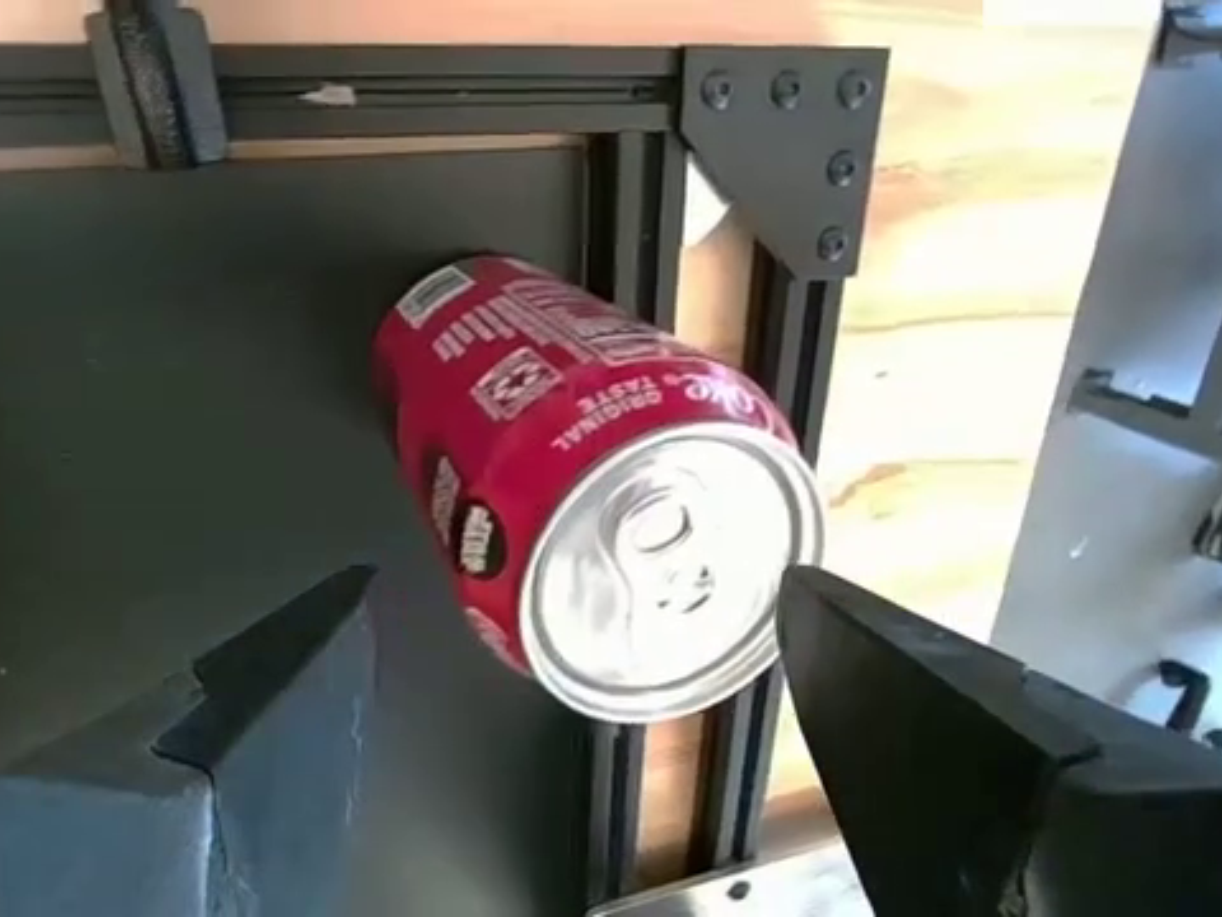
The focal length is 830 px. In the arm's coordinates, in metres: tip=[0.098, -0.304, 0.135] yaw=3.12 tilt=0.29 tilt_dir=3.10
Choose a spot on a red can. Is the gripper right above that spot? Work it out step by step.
Red can: at (609, 480)
Where the gripper would land: (545, 559)
Error right in the image ≈ 0.010 m
Error up in the image ≈ 0.011 m
Image right, in the arm's axes = (cos(yaw), sin(yaw)) = (cos(3.12), sin(3.12)) = (-1.000, 0.022)
Image up, in the arm's axes = (-sin(yaw), cos(yaw)) = (-0.022, -1.000)
Move = error right · image right + error up · image up = 0.010 · (-1.000, 0.022) + 0.011 · (-0.022, -1.000) = (-0.010, -0.011) m
New position = tip + move = (0.098, -0.304) + (-0.010, -0.011) = (0.088, -0.315) m
Length of the move = √((-0.010)² + (-0.011)²) = 0.015 m
Lined up (within 0.02 m)? 0.015 < 0.02, so yes
